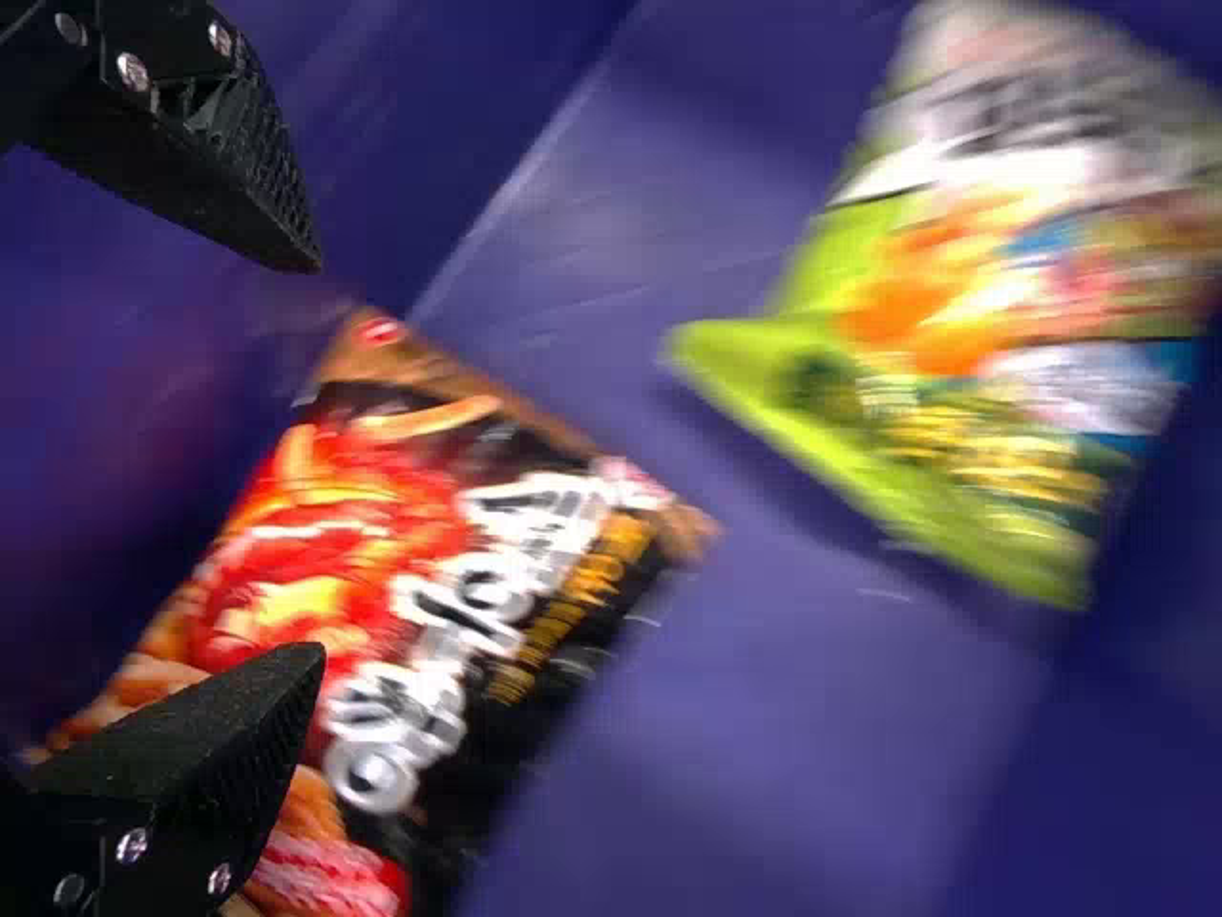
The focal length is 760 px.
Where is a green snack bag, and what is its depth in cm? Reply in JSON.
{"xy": [969, 358], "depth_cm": 28.1}
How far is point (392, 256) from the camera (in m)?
0.305
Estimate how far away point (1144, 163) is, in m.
0.289
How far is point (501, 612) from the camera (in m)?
0.267
